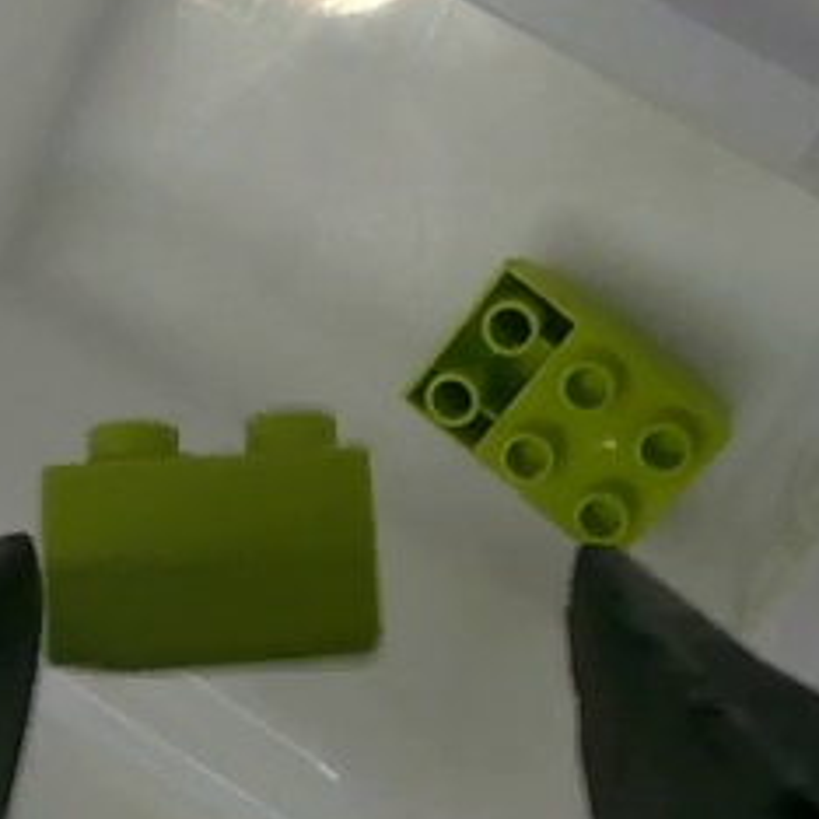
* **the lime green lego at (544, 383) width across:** 4.6cm
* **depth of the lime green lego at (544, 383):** 23.0cm
